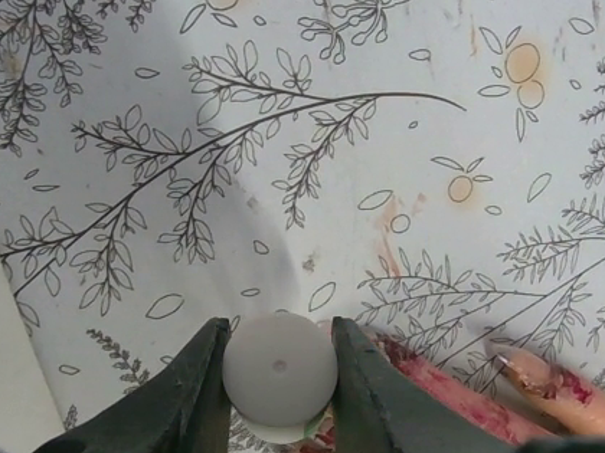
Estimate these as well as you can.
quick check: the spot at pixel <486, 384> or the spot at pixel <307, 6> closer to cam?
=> the spot at pixel <307, 6>
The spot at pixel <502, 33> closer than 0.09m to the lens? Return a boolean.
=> false
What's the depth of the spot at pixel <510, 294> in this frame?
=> approximately 0.20m
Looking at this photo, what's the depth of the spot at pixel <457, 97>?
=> approximately 0.19m
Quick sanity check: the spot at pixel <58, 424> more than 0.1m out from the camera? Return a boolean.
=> true
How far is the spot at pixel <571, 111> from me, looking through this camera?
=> approximately 0.20m
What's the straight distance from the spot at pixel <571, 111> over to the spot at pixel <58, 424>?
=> approximately 0.18m
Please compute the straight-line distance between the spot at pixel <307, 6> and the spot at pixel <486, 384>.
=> approximately 0.13m
